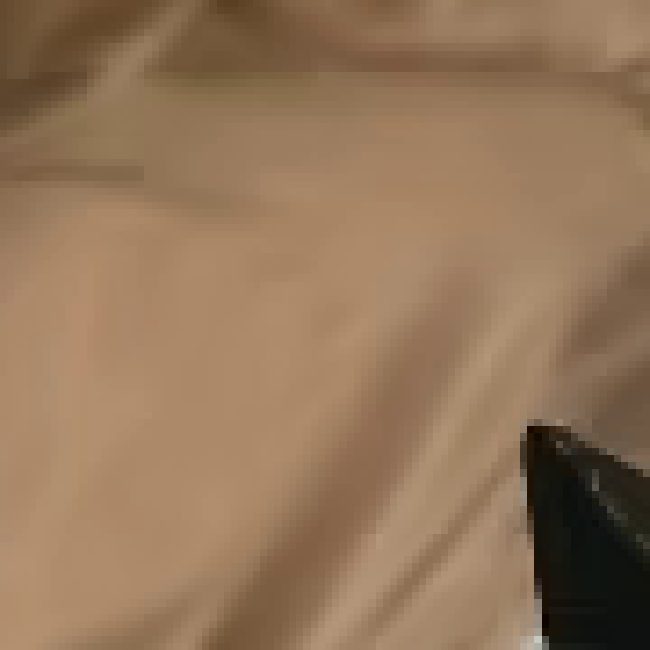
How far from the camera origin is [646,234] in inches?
12.20

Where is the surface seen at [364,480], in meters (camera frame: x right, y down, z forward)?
(0.006, 0.025, 0.285)

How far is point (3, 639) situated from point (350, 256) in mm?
71

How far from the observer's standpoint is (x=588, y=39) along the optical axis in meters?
0.26

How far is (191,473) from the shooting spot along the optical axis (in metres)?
0.25

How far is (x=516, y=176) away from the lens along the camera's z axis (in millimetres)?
264

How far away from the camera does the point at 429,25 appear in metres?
0.22

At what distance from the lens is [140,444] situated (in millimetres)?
232

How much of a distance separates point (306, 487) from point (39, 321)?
3.17 inches

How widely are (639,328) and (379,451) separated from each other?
7.2cm

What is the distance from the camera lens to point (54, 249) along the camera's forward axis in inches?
7.72

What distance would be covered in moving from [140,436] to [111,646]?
4.3 centimetres

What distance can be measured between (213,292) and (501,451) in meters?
0.11

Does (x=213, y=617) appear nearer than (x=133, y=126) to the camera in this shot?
No

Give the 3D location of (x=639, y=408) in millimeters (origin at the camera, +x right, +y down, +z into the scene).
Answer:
(62, 16, 353)

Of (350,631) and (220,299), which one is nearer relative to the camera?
(220,299)

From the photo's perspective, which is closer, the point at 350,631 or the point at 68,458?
the point at 68,458

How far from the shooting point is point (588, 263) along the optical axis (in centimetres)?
29.9

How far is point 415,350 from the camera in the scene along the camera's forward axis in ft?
0.89

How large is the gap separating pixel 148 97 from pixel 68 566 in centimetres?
7.5

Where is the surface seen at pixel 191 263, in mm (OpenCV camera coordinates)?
(-17, -8, 217)
